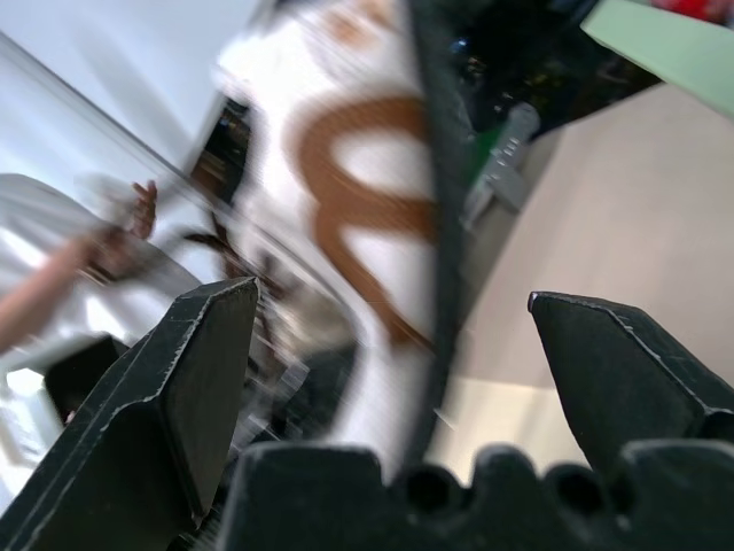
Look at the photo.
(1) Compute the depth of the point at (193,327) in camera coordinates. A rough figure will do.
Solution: The distance between the lens and the point at (193,327) is 7 cm.
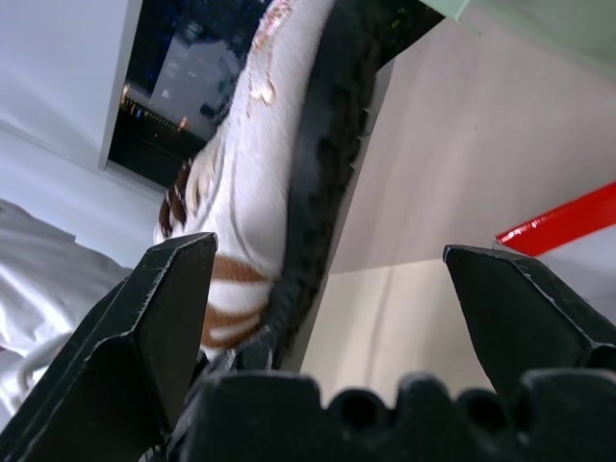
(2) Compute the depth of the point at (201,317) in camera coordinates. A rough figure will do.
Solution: The distance between the lens and the point at (201,317) is 9 cm.
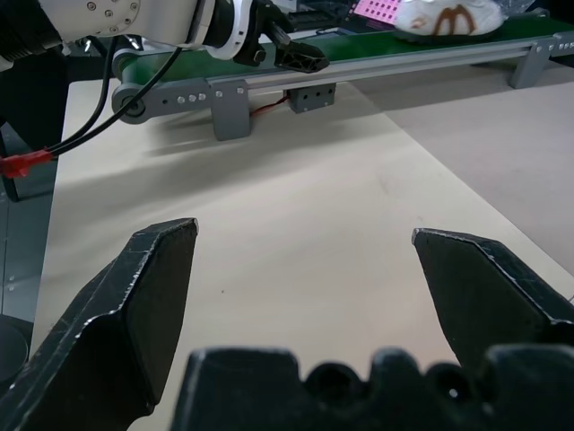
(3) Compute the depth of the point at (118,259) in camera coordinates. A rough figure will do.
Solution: The distance between the lens and the point at (118,259) is 7 cm.
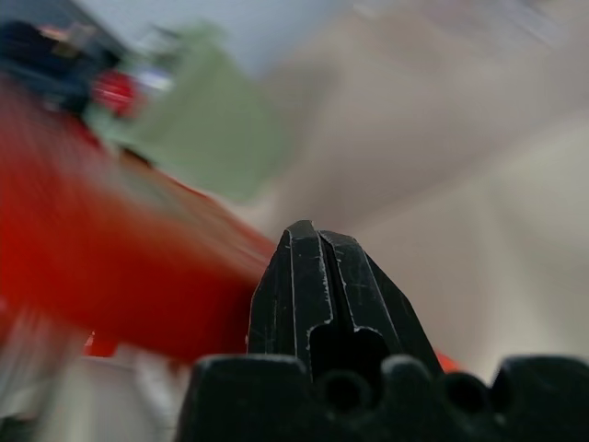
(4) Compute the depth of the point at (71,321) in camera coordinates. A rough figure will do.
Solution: The distance between the lens and the point at (71,321) is 8 cm.
